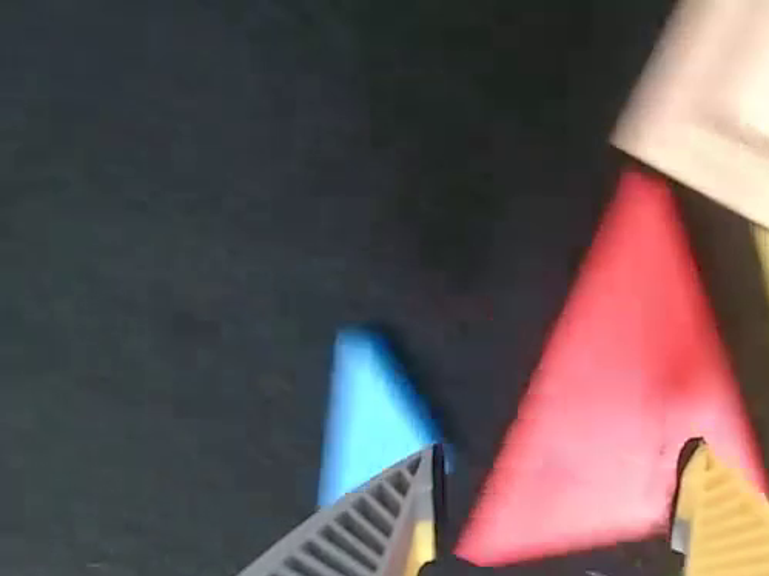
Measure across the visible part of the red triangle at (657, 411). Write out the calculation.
True size ~ 4.9 cm
Opposite edges: (541, 360), (760, 456)
Size in pixels = sqrt((760 - 541)**2 + (456 - 360)**2) = 239 px
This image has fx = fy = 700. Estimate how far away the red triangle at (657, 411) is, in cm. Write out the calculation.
Distance from the camera = focal length * true size / size in pixels = 700 * 4.9 / 239 = 14.4 cm
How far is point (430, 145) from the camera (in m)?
0.14
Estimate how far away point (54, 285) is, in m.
0.17
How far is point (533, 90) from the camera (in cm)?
13.2
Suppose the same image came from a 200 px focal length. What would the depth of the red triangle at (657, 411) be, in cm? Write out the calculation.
Distance from the camera = focal length * true size / size in pixels = 200 * 4.9 / 239 = 4.1 cm
